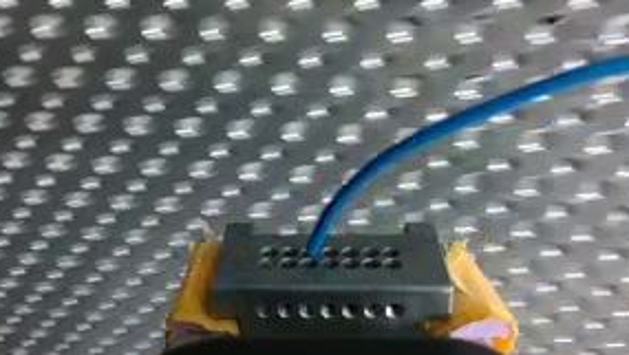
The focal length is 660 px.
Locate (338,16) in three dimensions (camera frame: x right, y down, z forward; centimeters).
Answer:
(0.7, -4.9, 20.0)

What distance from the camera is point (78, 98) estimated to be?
24.2cm

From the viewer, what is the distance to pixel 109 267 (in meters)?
0.304

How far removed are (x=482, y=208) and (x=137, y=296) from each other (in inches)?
6.68

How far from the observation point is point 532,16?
18.9cm

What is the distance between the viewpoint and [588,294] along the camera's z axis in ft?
0.841

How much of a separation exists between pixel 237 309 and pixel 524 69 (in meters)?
0.128

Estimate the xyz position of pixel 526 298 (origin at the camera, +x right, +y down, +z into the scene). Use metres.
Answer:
(0.084, 0.048, 0.264)

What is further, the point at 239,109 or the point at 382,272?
the point at 239,109

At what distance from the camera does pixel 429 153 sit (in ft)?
0.746

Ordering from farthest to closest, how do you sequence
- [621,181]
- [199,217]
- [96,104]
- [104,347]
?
[104,347] → [199,217] → [96,104] → [621,181]

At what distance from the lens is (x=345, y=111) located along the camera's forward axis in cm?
22.3

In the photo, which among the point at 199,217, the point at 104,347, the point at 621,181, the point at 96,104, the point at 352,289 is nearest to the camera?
the point at 352,289

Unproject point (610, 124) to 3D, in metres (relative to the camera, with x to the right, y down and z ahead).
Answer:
(0.092, -0.016, 0.207)

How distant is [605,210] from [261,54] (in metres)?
0.129

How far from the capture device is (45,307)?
339 mm

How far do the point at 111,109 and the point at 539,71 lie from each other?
148mm

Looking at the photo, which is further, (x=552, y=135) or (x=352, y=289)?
(x=552, y=135)

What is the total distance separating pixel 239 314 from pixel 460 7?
11.9 cm

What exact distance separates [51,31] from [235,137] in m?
0.070

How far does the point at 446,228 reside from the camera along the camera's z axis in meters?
0.249

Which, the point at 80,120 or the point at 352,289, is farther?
the point at 80,120

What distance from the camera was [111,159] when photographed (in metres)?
0.260
